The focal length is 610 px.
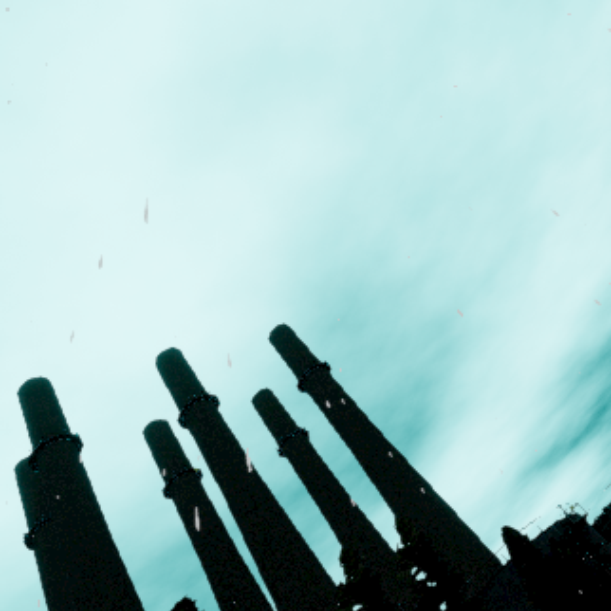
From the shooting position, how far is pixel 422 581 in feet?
136

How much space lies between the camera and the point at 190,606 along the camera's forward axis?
37.7 m

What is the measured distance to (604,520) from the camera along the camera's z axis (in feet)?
215

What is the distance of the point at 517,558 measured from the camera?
47811 millimetres
